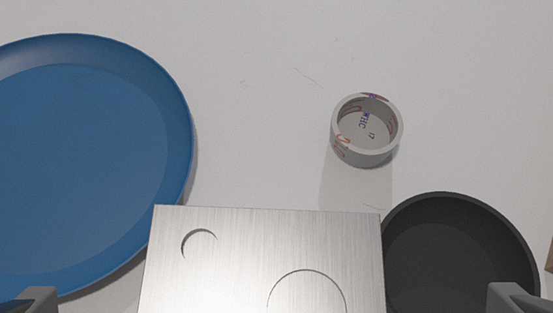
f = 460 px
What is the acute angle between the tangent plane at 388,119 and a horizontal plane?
85°.
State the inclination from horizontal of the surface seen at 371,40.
0°.
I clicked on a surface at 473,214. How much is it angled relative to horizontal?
72°.
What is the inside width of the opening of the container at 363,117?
38 mm.
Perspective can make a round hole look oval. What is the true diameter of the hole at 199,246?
16 mm.
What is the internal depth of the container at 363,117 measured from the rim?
16 mm.
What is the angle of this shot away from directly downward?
26°.
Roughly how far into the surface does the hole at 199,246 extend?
5 mm.
